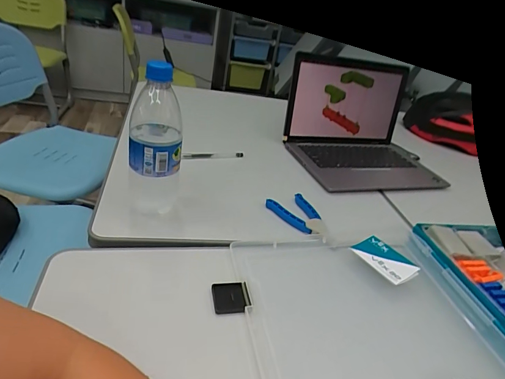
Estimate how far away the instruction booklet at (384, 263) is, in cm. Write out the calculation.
Endpoints: (360, 241), (411, 279)
Real span ≈ 8.1 cm
Span in pixels = sqrt((411 - 360)^2 + (279 - 241)^2) = 64 px
Focal length ≈ 360 px
Distance from the camera = focal length * real span / span in pixels = 360 * 8.1 / 64 = 45.6 cm
